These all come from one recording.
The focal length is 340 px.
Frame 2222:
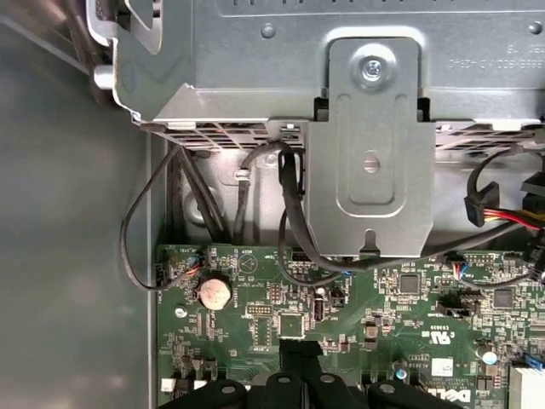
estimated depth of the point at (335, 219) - 13 centimetres
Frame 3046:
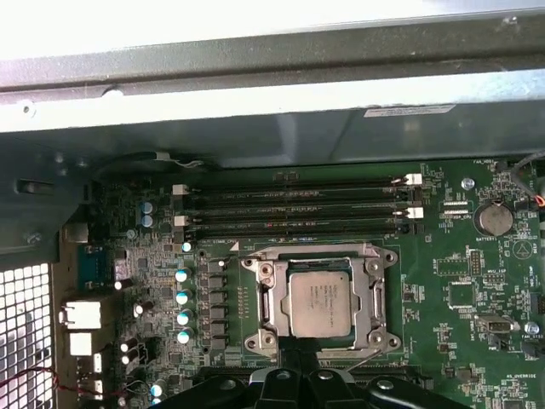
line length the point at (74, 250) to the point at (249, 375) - 14 centimetres
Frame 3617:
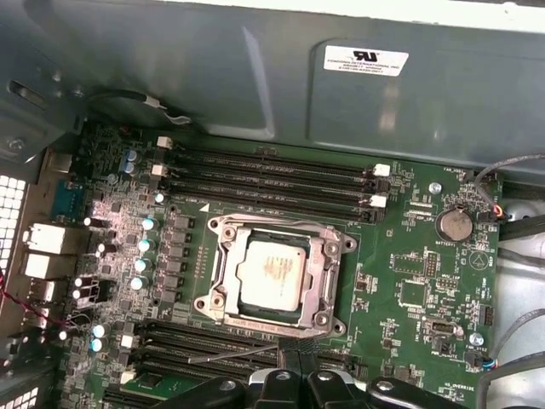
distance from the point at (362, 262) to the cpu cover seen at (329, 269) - 2 centimetres
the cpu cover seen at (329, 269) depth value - 22 centimetres
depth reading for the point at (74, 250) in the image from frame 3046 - 22 centimetres
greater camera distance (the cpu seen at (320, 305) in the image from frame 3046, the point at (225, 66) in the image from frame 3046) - the cpu seen at (320, 305) in the image from frame 3046
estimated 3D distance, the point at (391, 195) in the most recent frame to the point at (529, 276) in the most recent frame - 11 centimetres
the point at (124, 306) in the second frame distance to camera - 24 centimetres
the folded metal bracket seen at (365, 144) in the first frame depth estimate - 13 centimetres
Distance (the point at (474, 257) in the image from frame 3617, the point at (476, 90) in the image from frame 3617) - 13 centimetres
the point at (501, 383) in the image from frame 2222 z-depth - 21 centimetres
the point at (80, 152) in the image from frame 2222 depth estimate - 15 centimetres
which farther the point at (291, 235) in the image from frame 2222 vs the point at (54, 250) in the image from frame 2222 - the point at (291, 235) in the image from frame 2222
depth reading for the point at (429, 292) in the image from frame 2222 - 21 centimetres
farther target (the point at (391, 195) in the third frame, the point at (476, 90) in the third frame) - the point at (391, 195) in the third frame
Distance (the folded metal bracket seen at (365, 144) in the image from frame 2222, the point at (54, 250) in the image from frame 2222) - 13 centimetres
